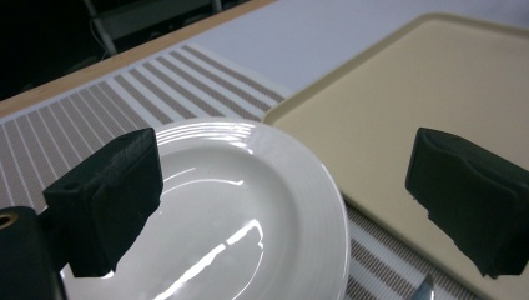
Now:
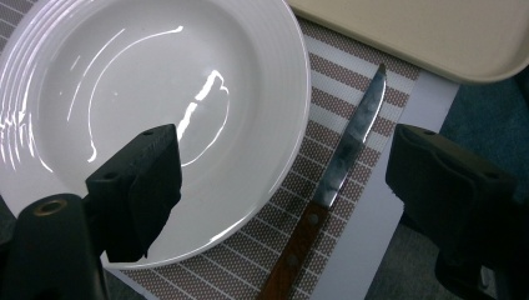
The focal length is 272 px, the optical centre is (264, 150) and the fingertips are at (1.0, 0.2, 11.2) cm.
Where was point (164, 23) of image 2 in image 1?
[227, 173]
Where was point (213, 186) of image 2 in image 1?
out of view
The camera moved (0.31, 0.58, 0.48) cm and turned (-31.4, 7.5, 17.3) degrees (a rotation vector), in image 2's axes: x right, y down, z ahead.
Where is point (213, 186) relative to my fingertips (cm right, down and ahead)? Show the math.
Same point in image 1: out of view, so can't triangulate
Estimated depth ≈ 16.5 cm
Right of the camera = (x − centre x) × depth / focal length = (213 − 264) × 16.5 / 272 = -3.1 cm
Down from the camera = (y − centre y) × depth / focal length = (186 − 150) × 16.5 / 272 = 2.2 cm
From the fingertips = (right, down, depth) − fingertips = (-3.1, 2.2, 16.5) − (1.0, 0.2, 11.2) = (-4.1, 2.0, 5.3) cm
Between the fingers? no
